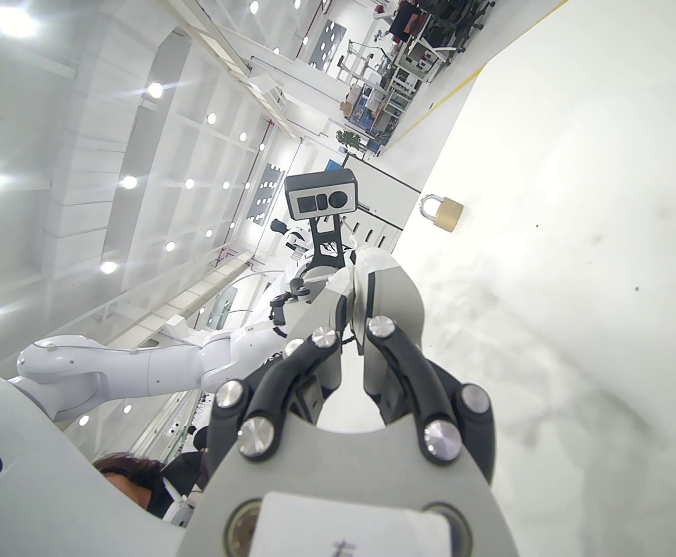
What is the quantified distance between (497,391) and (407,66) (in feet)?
17.529

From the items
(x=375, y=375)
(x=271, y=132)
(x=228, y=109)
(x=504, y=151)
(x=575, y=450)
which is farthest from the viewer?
(x=271, y=132)

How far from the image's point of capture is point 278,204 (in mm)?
6280

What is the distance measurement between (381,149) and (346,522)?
6212 mm

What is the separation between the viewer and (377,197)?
199.2 cm

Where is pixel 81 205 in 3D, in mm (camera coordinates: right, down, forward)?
(-3123, -673, 2823)

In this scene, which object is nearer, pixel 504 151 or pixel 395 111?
pixel 504 151

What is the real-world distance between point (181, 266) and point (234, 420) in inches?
240.25

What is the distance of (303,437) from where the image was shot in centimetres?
5.7

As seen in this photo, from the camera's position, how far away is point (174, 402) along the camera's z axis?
4841 mm

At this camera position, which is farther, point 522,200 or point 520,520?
point 522,200

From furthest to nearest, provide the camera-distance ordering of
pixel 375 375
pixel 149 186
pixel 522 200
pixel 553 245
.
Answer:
pixel 149 186
pixel 522 200
pixel 553 245
pixel 375 375

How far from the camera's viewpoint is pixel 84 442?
11.951 ft

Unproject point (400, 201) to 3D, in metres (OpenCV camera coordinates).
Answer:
(0.477, -0.486, 2.022)

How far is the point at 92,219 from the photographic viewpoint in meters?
3.031

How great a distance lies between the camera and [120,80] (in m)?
2.583

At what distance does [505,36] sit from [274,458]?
3.537 meters

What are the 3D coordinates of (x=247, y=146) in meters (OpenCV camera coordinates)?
(-2.067, -2.595, 5.612)

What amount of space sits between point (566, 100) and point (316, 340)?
357 mm

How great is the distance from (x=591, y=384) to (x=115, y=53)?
13.342ft

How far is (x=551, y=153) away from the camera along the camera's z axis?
24.4 centimetres

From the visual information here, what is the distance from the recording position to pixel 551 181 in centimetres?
23.1

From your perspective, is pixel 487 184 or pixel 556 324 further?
pixel 487 184
